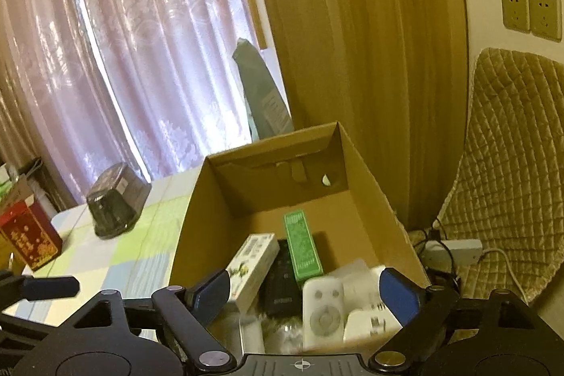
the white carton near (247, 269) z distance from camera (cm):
32.8
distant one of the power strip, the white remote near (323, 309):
power strip
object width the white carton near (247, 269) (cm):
4.5
